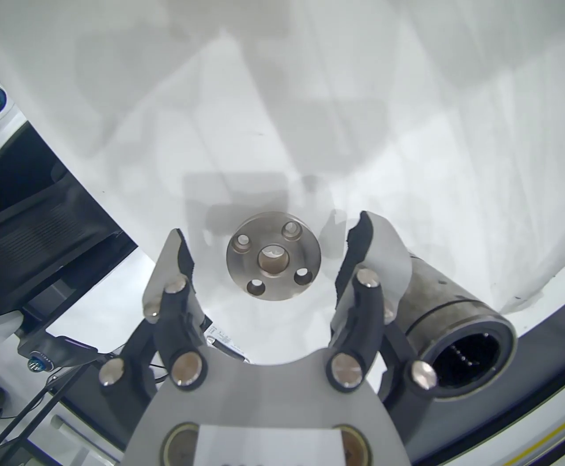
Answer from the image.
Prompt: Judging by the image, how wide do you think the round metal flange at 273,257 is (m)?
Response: Approximately 0.051 meters.

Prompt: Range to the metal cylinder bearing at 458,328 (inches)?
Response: Approximately 3.2 inches.

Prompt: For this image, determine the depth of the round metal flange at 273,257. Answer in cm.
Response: Somewhere near 12.1 centimeters.

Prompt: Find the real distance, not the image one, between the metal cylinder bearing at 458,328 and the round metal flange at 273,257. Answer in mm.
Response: approx 91 millimeters

